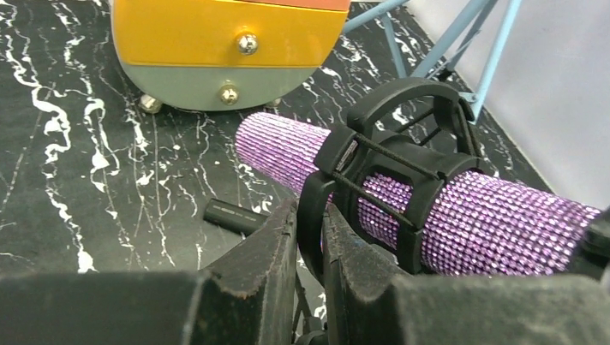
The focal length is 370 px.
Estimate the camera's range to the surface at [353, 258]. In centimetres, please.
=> ~8.8 cm
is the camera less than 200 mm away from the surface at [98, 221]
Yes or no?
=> no
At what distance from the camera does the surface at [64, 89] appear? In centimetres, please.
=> ~41.6 cm
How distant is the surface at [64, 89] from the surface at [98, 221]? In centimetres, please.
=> ~16.8 cm
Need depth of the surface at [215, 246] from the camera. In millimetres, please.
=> ~387 mm
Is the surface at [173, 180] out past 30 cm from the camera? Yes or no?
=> yes
